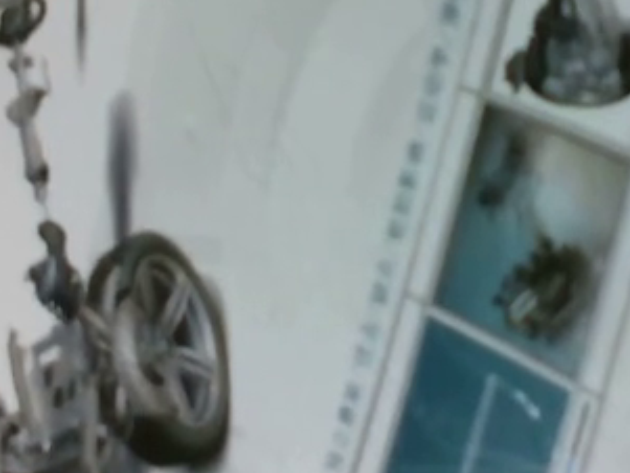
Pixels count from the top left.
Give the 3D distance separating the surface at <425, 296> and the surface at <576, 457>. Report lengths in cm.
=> 2.3 cm
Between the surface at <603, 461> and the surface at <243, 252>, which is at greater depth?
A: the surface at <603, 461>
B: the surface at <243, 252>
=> B
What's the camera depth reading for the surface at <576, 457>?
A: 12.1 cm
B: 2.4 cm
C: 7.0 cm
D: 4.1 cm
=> A
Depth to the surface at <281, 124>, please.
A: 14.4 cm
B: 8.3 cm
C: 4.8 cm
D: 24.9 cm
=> A
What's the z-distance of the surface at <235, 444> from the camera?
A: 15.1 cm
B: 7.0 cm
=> A
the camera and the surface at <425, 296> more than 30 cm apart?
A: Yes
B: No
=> B
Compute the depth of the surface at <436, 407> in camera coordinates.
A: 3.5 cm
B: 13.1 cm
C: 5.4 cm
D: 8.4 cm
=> B
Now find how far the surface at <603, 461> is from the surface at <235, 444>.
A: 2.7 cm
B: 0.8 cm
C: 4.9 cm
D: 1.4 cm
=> C
